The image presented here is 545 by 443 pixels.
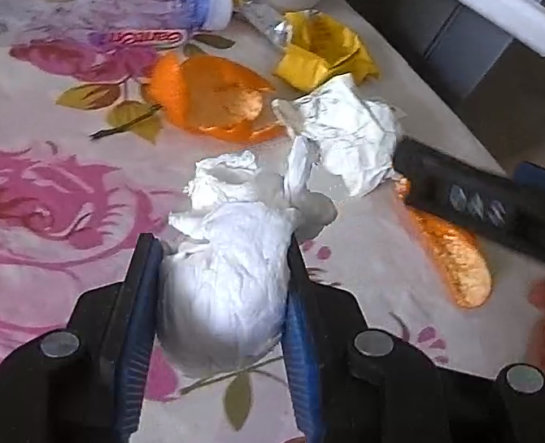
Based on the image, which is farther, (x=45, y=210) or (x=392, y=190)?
(x=392, y=190)

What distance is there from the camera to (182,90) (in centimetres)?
24.6

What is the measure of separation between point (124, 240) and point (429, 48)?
0.435 meters

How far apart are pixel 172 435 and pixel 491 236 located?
0.144 meters

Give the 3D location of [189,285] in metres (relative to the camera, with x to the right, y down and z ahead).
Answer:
(-0.019, 0.015, 0.114)

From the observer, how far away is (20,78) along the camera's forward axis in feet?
0.815

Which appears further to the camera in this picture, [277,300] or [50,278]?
[50,278]

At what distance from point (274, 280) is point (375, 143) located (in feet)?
0.600

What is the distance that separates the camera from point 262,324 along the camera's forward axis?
0.359 feet

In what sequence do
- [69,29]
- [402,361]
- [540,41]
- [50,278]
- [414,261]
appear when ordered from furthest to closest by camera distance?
[540,41] → [414,261] → [69,29] → [50,278] → [402,361]

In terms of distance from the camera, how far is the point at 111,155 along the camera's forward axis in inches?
9.77

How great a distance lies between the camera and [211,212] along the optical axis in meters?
0.131

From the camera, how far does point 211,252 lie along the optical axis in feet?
0.390

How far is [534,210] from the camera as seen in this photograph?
157mm

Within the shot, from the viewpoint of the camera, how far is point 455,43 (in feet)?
1.619

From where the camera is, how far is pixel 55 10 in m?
0.243

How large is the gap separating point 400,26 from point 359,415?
54.9 centimetres

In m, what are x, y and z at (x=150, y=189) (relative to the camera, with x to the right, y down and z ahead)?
(-0.061, -0.016, 0.247)

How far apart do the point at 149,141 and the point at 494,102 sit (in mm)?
467

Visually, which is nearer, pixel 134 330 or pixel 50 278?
pixel 134 330

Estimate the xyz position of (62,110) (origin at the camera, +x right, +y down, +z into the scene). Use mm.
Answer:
(-114, -58, 250)

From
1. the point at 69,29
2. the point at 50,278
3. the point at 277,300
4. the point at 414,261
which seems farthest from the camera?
the point at 414,261

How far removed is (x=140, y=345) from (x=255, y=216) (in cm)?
4.6
